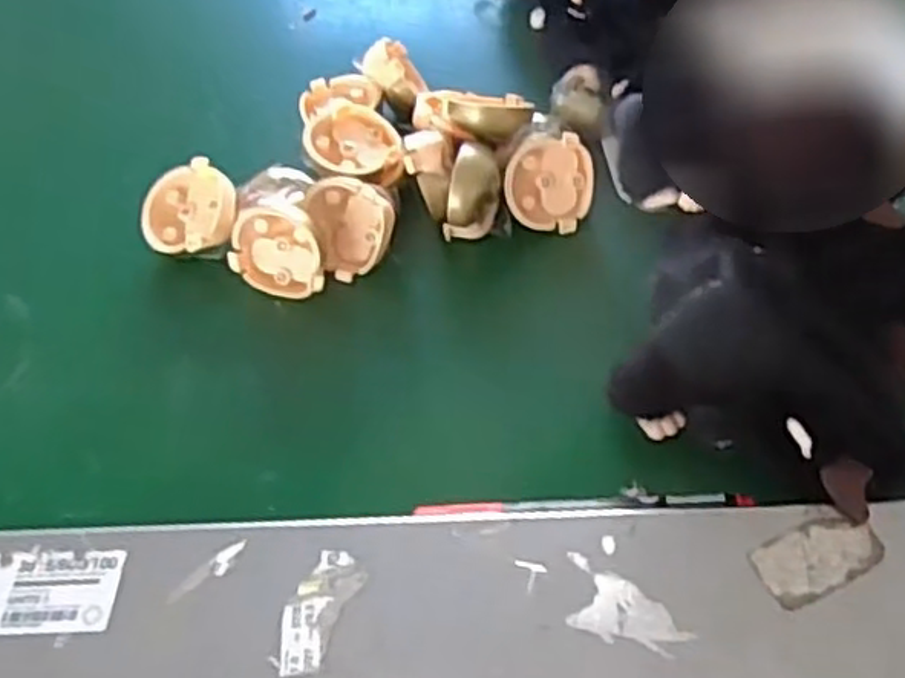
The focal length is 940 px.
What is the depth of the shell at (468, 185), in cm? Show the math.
Edge pixels: (481, 144), (466, 241)
Real size ≈ 5.2 cm
Size in pixels = √((481 - 466)² + (241 - 144)²) = 98 px
Distance = focal length · real size / size in pixels = 940 · 5.2 / 98 = 49.9 cm
